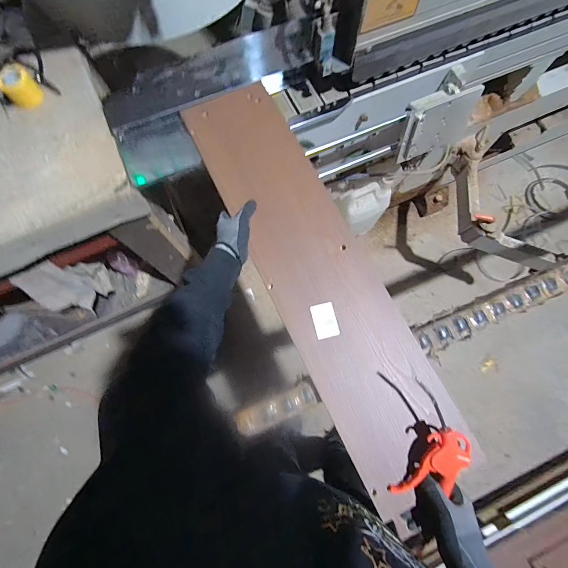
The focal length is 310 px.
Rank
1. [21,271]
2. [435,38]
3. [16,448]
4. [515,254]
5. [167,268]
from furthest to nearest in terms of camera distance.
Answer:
[16,448] → [515,254] → [167,268] → [21,271] → [435,38]

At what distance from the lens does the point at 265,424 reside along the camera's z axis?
54.5 cm

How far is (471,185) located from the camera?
1.16m

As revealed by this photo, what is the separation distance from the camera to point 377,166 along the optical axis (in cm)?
108.1

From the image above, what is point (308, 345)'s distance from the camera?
1.816 ft

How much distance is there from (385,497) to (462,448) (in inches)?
5.66

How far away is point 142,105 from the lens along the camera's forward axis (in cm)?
68.4

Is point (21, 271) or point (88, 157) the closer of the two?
point (88, 157)

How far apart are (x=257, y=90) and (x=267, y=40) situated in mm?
143

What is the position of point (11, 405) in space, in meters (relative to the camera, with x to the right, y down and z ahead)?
(-1.260, 0.559, 1.419)

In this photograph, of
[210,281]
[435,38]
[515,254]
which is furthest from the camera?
[515,254]

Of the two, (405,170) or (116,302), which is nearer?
(405,170)

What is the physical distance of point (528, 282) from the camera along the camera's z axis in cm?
60.5

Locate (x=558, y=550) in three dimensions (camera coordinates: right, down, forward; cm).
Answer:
(99.3, 96.6, 111.3)

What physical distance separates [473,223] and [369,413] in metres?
0.91

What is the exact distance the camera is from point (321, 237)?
609mm

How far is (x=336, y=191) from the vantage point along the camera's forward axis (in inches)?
43.22

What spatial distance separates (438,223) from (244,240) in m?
1.43

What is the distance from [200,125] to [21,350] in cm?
113.6

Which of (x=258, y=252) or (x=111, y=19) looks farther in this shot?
(x=111, y=19)

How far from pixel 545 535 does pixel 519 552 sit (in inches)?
5.70

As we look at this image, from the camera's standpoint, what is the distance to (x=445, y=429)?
1.520 feet

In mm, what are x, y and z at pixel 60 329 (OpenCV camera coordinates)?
(-887, 181, 1222)
